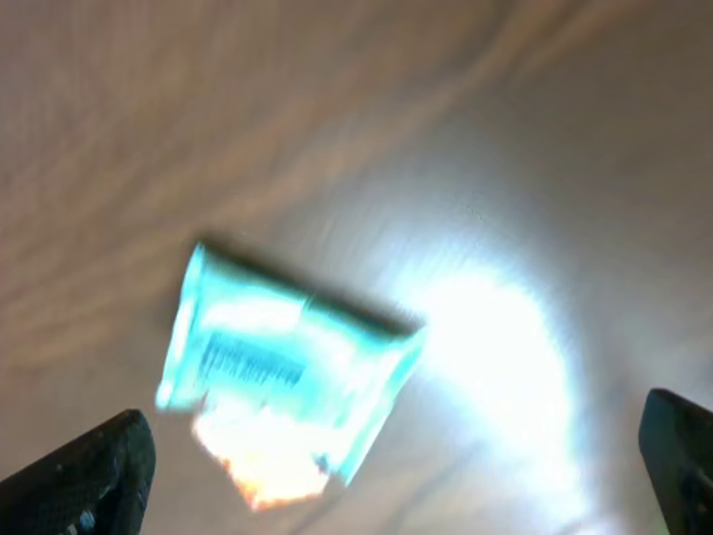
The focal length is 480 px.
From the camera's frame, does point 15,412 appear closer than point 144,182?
No

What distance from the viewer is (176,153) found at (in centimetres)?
24.0

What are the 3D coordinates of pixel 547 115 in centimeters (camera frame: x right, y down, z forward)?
(8.5, -6.8, 20.9)

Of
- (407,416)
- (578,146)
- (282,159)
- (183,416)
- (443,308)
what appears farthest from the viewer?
(183,416)

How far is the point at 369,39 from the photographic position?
0.206 m

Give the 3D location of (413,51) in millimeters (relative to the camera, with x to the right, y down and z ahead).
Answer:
(25, -93, 205)

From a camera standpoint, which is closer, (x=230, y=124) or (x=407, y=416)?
(x=230, y=124)

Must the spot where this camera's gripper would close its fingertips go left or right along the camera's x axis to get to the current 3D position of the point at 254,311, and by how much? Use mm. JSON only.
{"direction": "left", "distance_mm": 59}

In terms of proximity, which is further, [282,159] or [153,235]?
[153,235]

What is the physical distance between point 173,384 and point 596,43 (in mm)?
283

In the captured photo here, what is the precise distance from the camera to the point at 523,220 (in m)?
0.231

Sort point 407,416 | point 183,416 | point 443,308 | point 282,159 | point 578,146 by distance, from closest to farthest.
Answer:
point 578,146 < point 282,159 < point 443,308 < point 407,416 < point 183,416

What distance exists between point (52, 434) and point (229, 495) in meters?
0.127

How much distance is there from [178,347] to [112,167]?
103 millimetres

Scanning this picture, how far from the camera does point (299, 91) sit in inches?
8.62

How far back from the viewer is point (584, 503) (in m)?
0.307

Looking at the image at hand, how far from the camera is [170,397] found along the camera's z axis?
0.301m

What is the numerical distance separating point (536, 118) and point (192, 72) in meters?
0.157

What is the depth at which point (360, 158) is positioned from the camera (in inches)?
8.99

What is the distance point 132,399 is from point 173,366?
5.2 cm

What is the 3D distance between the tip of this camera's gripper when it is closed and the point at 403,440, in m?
0.222

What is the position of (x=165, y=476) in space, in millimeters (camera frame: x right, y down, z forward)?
(-133, 146, 344)

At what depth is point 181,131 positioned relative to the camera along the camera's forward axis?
23.4 centimetres

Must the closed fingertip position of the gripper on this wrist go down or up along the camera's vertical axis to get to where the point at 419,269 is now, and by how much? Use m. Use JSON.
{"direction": "up", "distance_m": 0.033}

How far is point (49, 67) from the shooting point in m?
0.230

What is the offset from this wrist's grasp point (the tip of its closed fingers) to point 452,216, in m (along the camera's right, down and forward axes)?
(0.042, -0.060, 0.140)

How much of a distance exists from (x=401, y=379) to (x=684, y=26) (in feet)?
0.715
